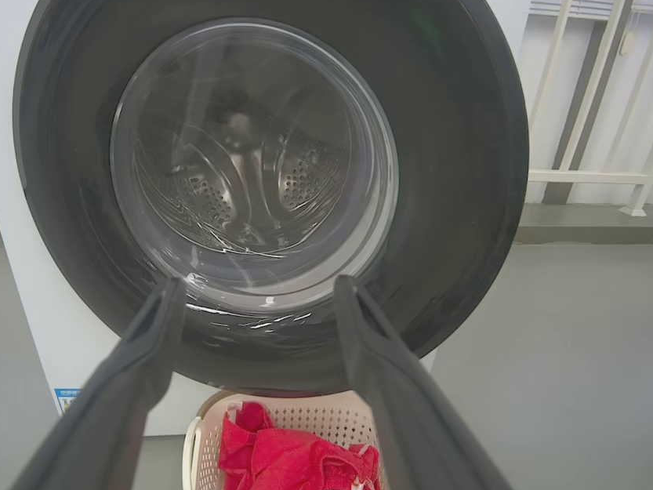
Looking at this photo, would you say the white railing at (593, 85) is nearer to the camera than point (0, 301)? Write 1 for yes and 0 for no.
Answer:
0
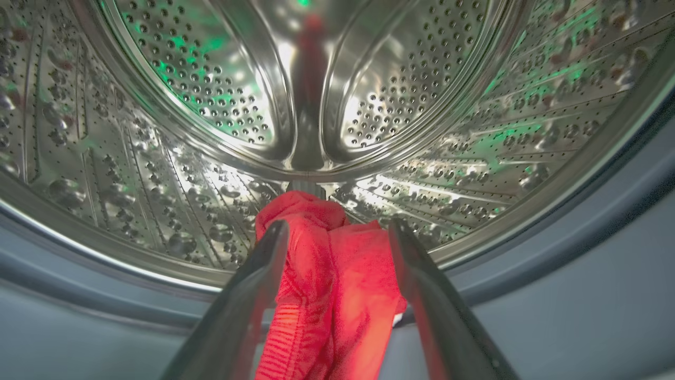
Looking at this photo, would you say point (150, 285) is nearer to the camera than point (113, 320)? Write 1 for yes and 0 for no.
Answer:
0
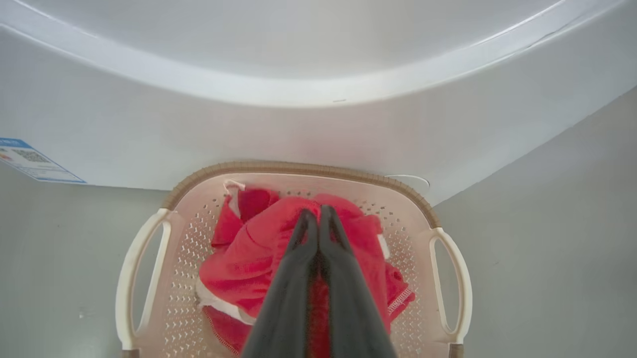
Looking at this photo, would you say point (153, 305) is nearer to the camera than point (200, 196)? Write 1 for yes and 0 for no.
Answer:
1
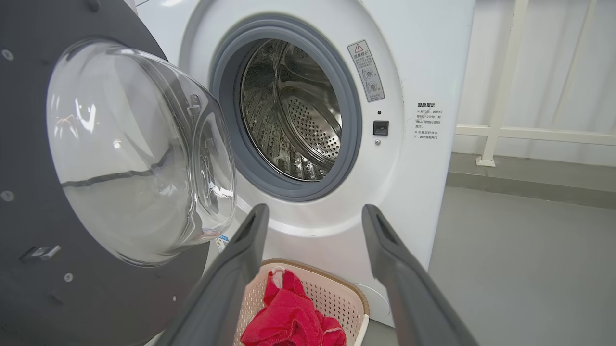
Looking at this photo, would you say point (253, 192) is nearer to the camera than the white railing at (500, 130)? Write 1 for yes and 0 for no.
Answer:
1
